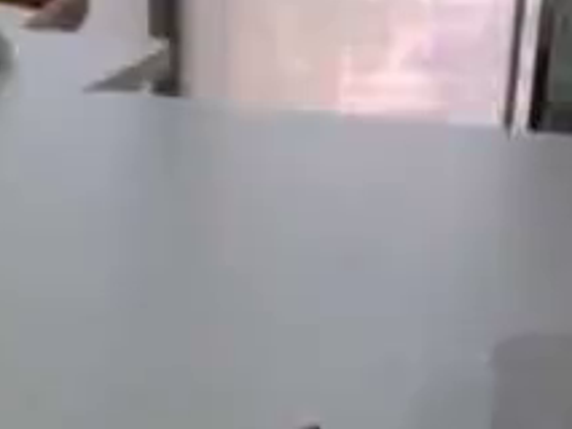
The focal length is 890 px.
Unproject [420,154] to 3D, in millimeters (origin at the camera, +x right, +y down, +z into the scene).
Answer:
(84, -37, 542)

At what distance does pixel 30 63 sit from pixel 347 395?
513 mm

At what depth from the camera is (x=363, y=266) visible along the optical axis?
38.5 centimetres

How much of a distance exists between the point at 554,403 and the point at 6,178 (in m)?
0.307

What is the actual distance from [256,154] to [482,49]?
1250 mm

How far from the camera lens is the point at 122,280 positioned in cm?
36.8

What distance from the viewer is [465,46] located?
1.686 metres

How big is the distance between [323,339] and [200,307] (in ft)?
0.169

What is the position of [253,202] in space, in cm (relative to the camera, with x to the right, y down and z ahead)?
(-1.4, -0.6, 45.5)

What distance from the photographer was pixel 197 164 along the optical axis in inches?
19.90

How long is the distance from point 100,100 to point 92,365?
34.7 cm

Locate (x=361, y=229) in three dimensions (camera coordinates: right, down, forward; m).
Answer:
(0.037, 0.007, 0.425)

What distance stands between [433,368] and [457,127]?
1.079ft

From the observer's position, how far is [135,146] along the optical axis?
0.532 m

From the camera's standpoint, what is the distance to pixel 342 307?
350mm

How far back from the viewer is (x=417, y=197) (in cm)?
47.2

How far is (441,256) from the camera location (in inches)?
15.75

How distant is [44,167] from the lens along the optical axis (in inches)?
19.33
